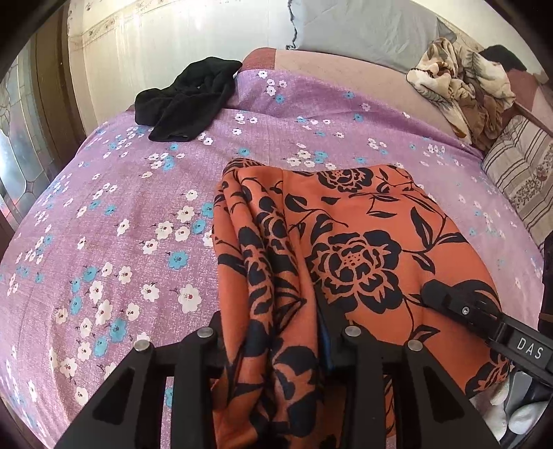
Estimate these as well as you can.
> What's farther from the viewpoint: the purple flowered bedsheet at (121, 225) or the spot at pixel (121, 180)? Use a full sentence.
Of the purple flowered bedsheet at (121, 225) and the spot at pixel (121, 180), the one with the larger depth is the spot at pixel (121, 180).
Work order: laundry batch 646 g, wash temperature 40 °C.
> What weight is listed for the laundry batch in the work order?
The laundry batch is listed at 646 g.
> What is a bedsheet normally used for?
It is used to cover a mattress so that people can sleep on a clean, comfortable surface.
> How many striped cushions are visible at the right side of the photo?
One.
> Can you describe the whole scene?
A rust-coloured cloth with a dark floral print is bunched up on a bed, with black gripper parts in front of it. The bed has a purple sheet with small flowers. More fabric items and cushions lie towards the back and right.
